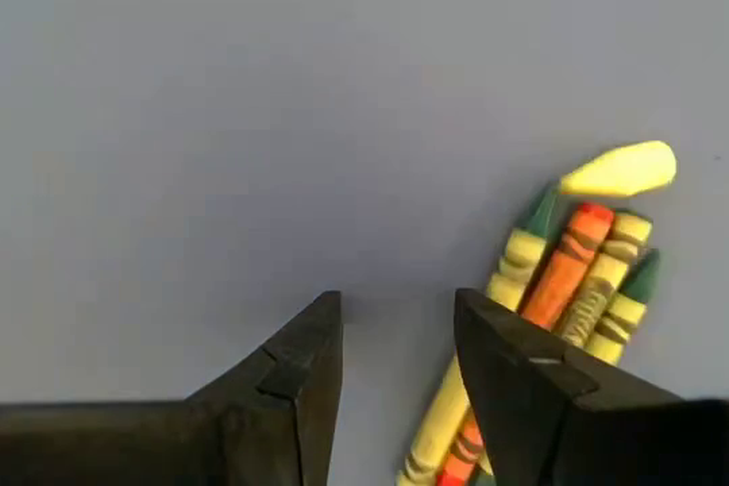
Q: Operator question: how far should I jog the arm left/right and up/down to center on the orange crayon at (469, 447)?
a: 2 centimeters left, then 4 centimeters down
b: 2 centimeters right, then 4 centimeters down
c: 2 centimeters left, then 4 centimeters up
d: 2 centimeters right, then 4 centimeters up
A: b
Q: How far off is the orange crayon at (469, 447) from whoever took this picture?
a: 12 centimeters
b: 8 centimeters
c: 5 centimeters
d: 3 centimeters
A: a
